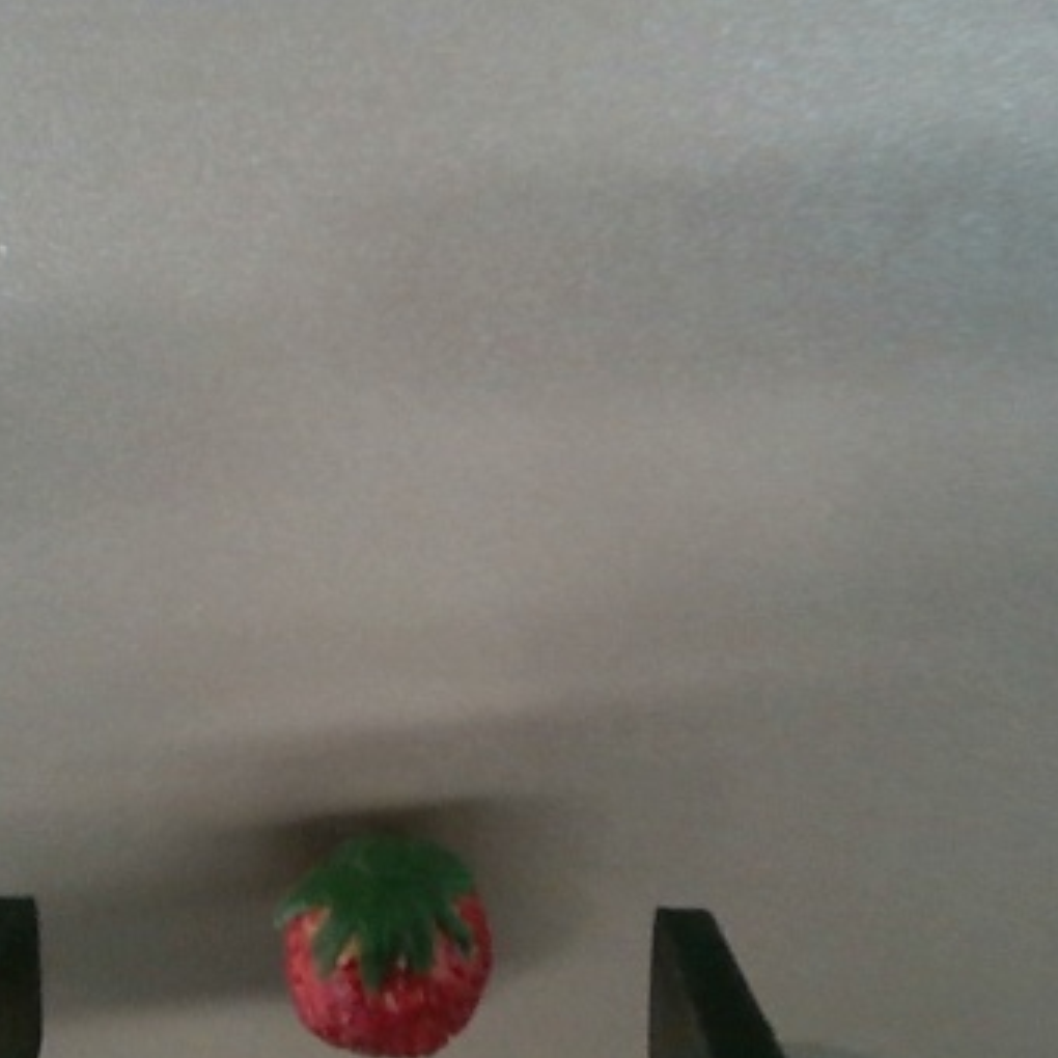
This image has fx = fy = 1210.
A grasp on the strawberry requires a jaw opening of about 2.9 centimetres.
